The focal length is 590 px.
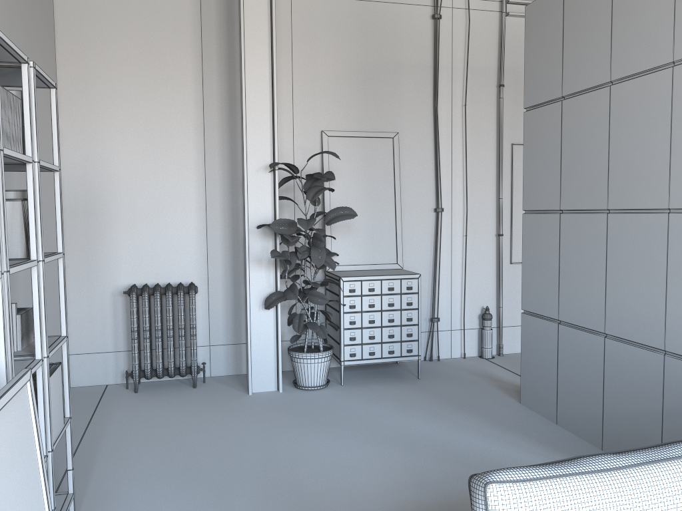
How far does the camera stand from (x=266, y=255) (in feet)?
17.3

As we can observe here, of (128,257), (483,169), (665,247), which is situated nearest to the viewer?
(665,247)

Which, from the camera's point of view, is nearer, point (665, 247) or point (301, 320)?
point (665, 247)

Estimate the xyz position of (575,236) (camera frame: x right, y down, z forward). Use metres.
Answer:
(1.66, -0.13, 4.18)

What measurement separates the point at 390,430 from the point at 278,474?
104cm

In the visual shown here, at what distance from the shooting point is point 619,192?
147 inches

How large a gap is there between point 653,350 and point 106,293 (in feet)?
15.0

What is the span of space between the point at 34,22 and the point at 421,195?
3.85 metres

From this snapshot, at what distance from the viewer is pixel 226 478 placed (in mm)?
3608

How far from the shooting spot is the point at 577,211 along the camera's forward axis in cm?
418

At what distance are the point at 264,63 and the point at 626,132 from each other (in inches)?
118

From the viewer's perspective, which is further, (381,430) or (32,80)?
(381,430)

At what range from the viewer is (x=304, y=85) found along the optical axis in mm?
5909

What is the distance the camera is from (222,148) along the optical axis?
5.75 metres

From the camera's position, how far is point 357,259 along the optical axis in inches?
237

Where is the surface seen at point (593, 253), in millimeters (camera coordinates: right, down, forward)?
(1708, -11, 4003)

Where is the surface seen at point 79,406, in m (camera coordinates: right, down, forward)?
(-2.22, 1.28, 5.01)

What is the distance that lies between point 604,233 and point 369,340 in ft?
7.90

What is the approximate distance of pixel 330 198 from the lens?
5.97 m

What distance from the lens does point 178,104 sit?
5.62 metres

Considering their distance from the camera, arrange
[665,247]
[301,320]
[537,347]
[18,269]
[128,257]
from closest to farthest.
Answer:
[18,269] → [665,247] → [537,347] → [301,320] → [128,257]

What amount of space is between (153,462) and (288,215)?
2.83m

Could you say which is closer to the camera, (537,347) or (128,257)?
(537,347)
